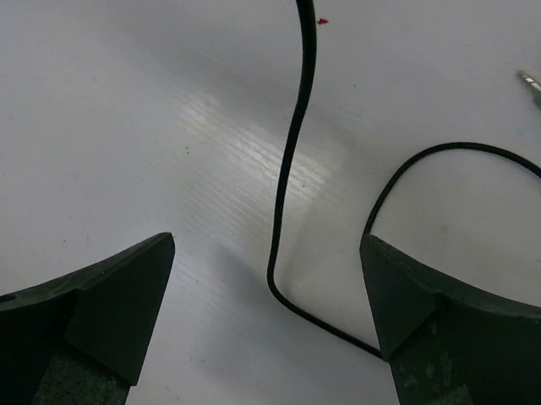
range to point [24, 236]: 22.0 centimeters
farther of point [406, 244] and point [8, 265]: Point [8, 265]
larger camera distance point [452, 221] or point [111, 231]: Point [111, 231]
shallower of point [91, 40] and point [363, 155]: Point [363, 155]
